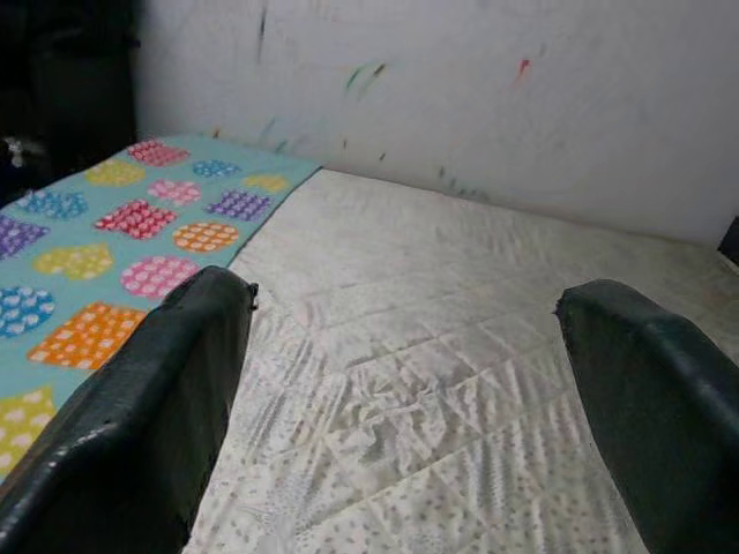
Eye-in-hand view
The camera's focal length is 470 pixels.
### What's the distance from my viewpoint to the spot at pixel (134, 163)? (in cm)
116.7 centimeters

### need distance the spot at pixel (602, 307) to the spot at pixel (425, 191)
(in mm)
1318 millimeters

